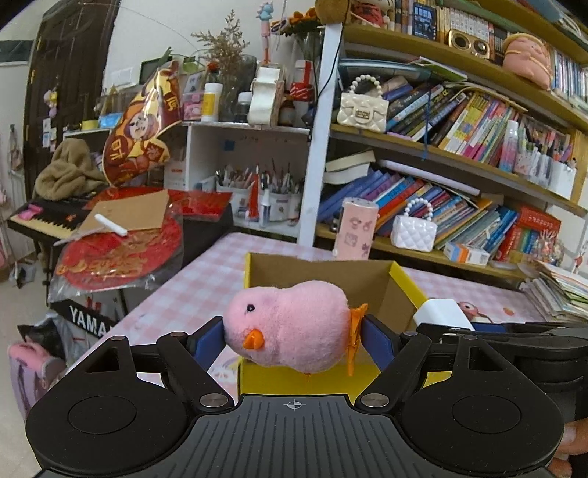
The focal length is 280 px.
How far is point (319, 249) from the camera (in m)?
0.72
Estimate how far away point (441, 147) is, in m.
0.64
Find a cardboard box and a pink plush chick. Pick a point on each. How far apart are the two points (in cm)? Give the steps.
Cardboard box: pixel (380, 284), depth: about 43.4 cm
Pink plush chick: pixel (303, 327), depth: about 12.4 cm
Gap across the image: about 13.7 cm
Depth gap = 43.4 - 12.4 = 31.0 cm
Distance = sqrt(gap across the image^2 + depth gap^2) = sqrt(13.7^2 + 31.0^2) = 33.9 cm
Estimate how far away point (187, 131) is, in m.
0.81
